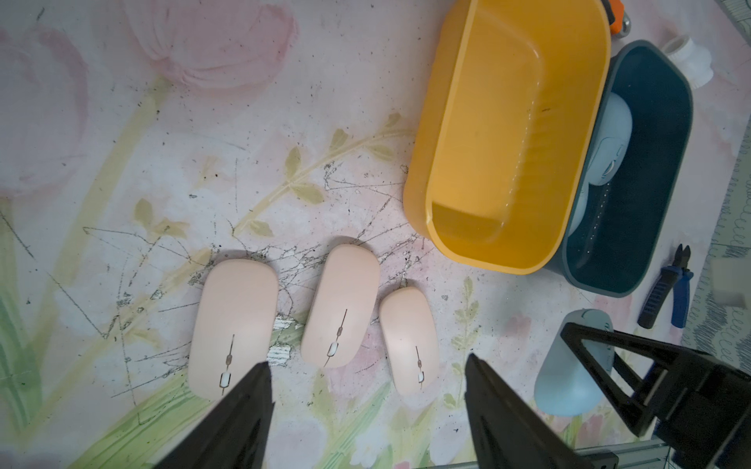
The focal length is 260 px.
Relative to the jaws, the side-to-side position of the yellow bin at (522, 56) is 16.6 cm to the right.
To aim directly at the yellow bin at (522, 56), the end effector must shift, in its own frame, up.
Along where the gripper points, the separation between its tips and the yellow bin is 27.3 cm.
